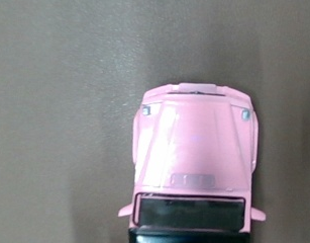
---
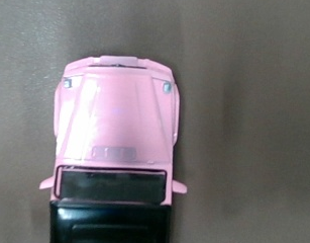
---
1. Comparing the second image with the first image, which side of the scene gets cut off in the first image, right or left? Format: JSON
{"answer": "right"}
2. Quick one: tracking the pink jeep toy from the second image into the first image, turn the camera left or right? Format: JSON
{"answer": "right"}
